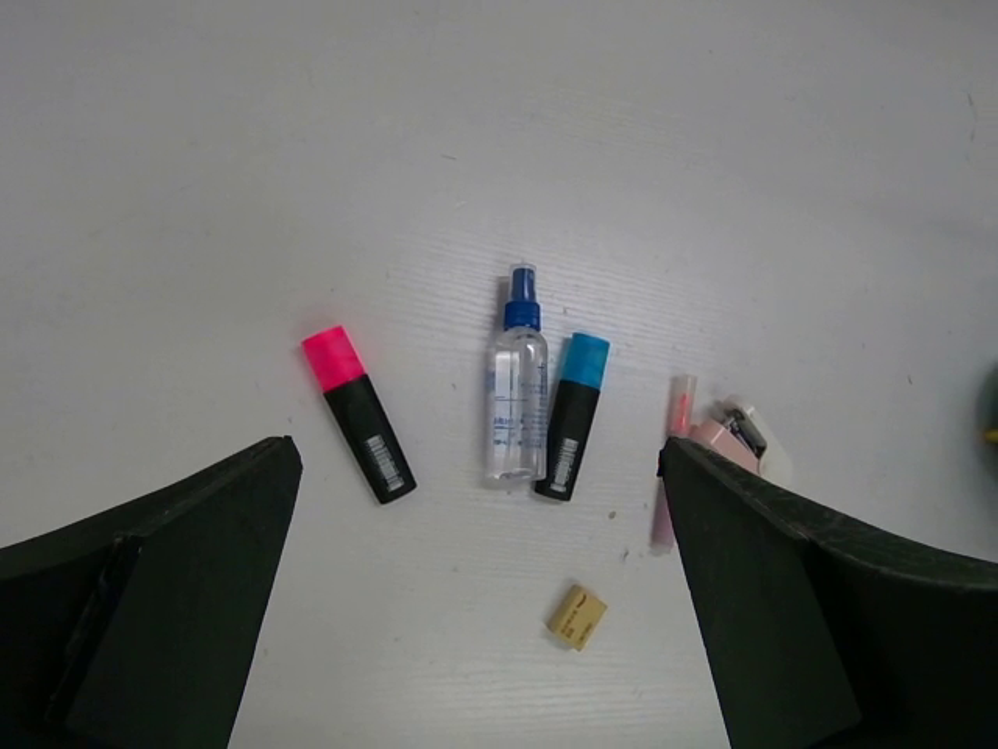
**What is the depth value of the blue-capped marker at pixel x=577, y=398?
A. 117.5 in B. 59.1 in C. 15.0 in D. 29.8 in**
C

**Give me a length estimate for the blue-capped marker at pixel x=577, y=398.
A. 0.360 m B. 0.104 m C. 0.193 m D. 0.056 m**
B

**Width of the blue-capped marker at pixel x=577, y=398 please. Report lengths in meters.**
0.025 m

